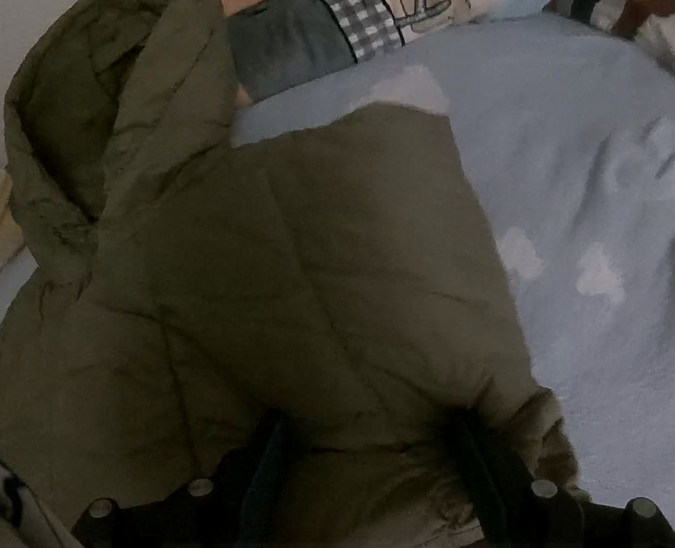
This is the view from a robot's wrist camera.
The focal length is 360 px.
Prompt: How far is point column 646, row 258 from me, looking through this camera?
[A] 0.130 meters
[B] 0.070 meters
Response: A

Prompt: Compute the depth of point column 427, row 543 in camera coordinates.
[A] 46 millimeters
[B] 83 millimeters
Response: B

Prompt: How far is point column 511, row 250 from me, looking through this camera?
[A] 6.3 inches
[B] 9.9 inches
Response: A

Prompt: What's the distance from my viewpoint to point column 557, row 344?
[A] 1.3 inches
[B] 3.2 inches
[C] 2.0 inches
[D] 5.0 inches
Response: D

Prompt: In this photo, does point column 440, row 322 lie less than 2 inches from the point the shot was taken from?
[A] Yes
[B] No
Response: B

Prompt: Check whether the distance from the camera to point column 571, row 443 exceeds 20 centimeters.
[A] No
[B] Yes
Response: A

